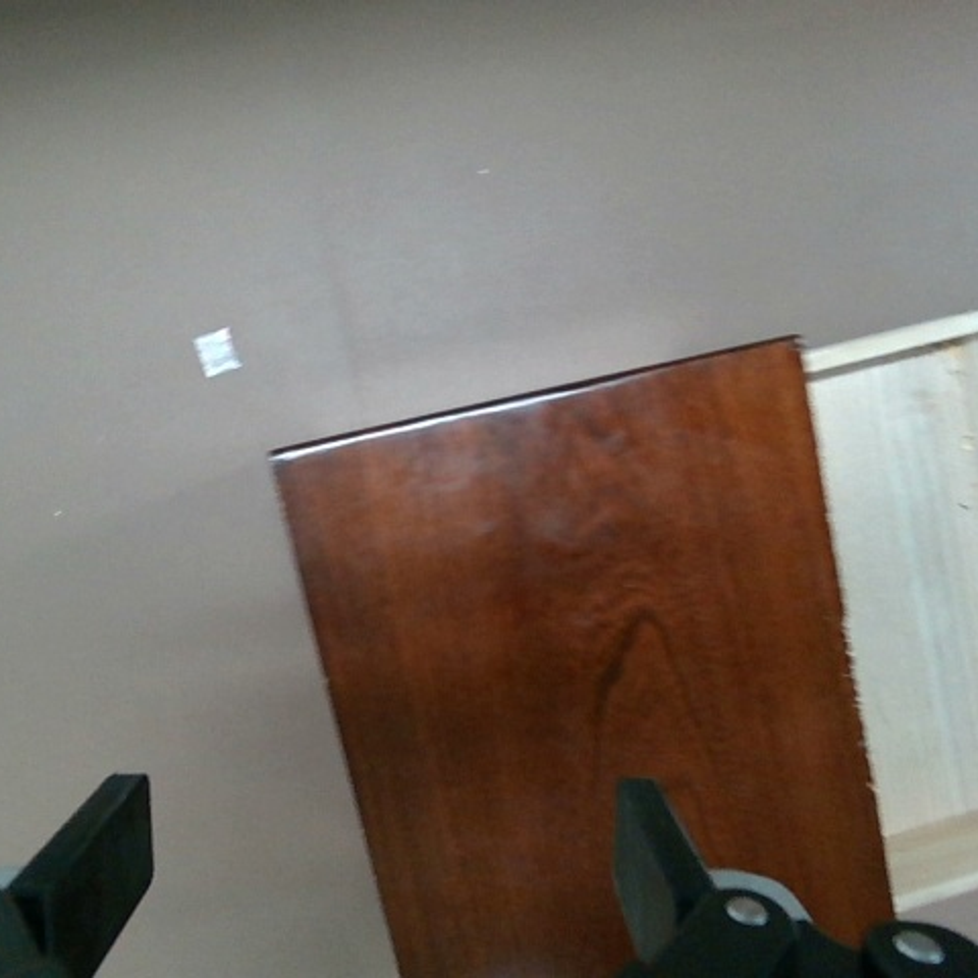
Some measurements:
In which direction and by how much should the end effector translate sideways to align with the box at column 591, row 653? Use cm. -> 8.6 cm to the right
By how much should the gripper move forward to bring its tips level with the box? Use cm. -> 21.5 cm
